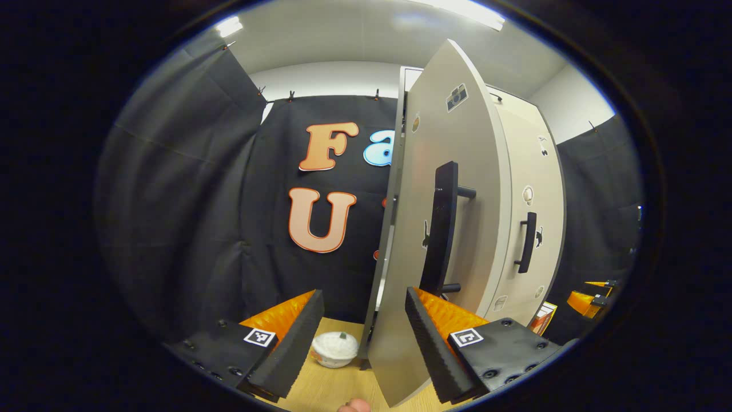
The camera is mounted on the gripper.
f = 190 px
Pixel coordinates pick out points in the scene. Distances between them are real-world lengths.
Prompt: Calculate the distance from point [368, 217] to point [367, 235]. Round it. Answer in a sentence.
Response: They're about 10 centimeters apart.

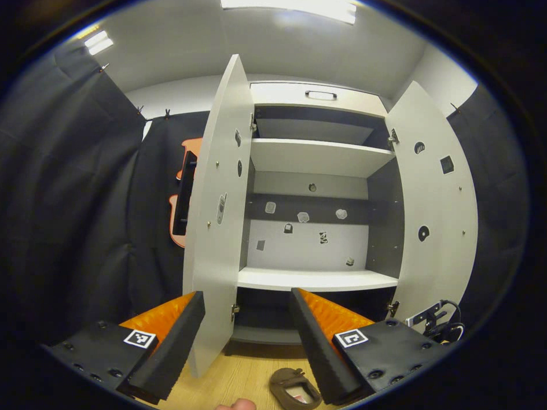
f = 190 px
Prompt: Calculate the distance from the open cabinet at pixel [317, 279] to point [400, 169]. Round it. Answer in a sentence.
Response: They're about 47 centimeters apart.

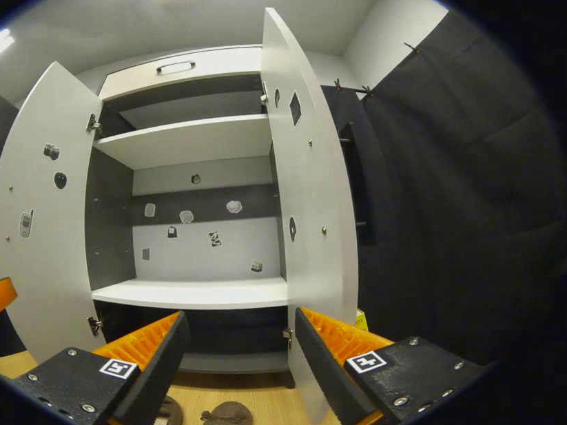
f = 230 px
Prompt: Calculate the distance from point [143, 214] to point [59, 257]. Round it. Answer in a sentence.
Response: They're about 41 centimeters apart.

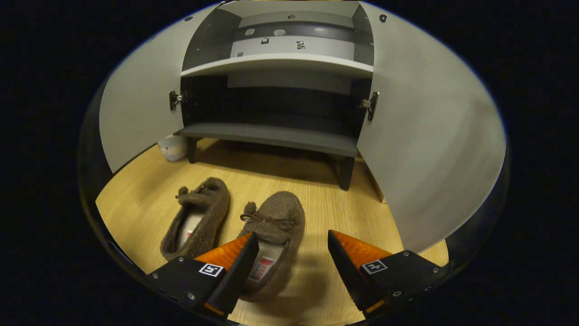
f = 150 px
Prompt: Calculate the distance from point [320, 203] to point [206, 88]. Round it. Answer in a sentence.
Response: They're about 57 centimeters apart.

